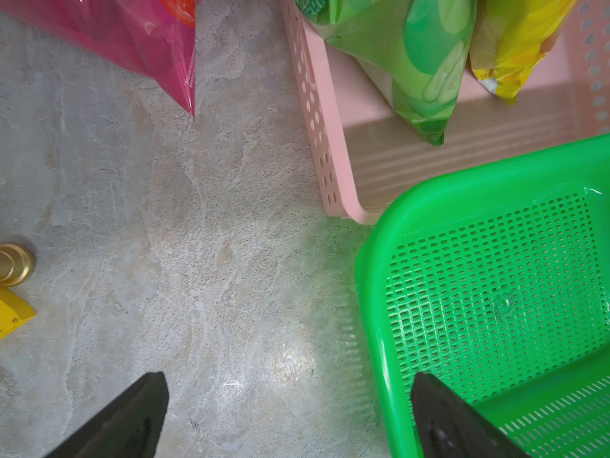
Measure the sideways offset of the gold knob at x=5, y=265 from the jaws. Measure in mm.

left 201 mm

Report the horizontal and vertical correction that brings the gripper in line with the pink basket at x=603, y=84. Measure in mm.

right 321 mm, up 88 mm

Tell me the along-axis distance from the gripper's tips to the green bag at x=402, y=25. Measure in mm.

approximately 97 mm

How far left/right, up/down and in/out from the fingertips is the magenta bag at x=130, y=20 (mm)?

left 84 mm, up 116 mm, forward 106 mm

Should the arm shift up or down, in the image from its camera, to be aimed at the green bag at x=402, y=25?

up

